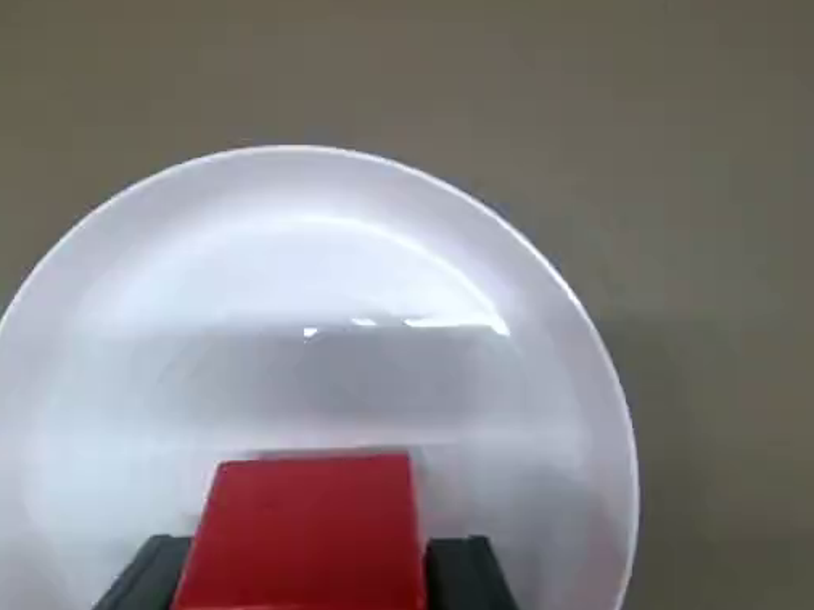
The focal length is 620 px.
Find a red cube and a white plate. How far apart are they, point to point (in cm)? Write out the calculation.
Red cube: pixel (308, 568), depth ~ 12.2 cm
White plate: pixel (308, 279), depth ~ 17.6 cm
Gap across the image ~ 6.4 cm
Depth gap = 17.6 - 12.2 = 5.4 cm
Total distance = sqrt(gap across the image**2 + depth gap**2) = sqrt(6.4**2 + 5.4**2) = 8.4 cm
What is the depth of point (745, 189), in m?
0.171
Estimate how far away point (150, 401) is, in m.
0.182
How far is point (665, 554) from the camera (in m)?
0.176
